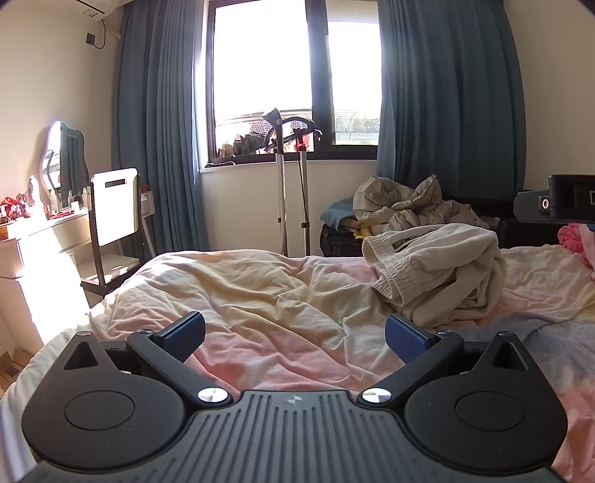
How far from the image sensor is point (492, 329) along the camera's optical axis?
1.192 feet

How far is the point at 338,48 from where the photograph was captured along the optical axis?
61.77 inches

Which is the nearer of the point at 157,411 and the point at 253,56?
the point at 157,411

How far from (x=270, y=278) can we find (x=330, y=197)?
52.82 inches

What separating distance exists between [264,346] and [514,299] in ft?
1.699

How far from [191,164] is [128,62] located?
100.5 cm

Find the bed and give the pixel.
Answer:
(238,297)

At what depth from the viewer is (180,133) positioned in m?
1.582

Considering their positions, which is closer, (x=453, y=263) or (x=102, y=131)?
(x=453, y=263)

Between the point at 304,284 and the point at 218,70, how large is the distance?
74.05 inches

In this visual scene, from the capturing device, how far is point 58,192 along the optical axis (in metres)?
1.144

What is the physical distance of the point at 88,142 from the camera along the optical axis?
1.362 meters

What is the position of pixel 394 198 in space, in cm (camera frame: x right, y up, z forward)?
(53.9, 26.9, 142.2)

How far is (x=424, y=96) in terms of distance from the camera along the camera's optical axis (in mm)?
1455

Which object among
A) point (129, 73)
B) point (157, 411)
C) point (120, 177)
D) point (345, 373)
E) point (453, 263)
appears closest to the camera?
point (157, 411)

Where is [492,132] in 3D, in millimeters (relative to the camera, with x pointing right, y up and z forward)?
(1404, 814, 1471)

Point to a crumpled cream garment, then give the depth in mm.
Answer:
(439, 275), 413 mm

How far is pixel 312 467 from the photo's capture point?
0.039 metres

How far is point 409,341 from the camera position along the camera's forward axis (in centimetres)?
10.9
